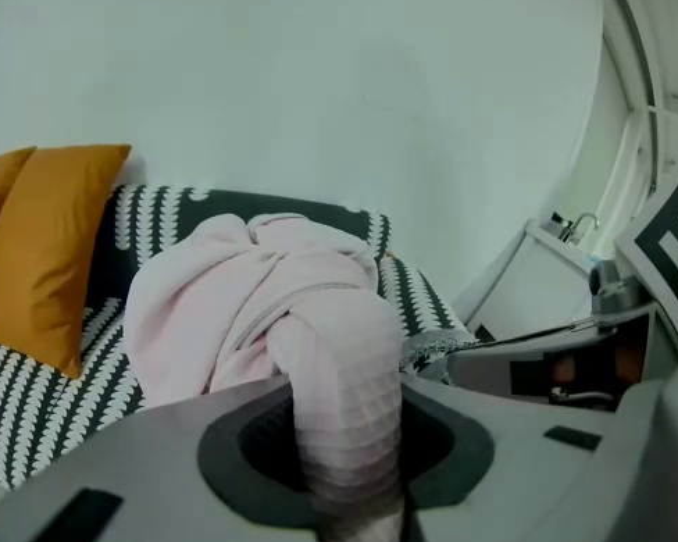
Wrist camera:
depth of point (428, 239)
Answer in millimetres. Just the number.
756
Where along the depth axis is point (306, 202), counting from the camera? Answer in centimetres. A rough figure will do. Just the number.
54
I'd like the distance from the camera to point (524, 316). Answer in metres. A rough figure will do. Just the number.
0.91
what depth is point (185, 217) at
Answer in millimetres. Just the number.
432
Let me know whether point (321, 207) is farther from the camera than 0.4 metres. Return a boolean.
true
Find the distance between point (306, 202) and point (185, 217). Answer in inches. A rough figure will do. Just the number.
12
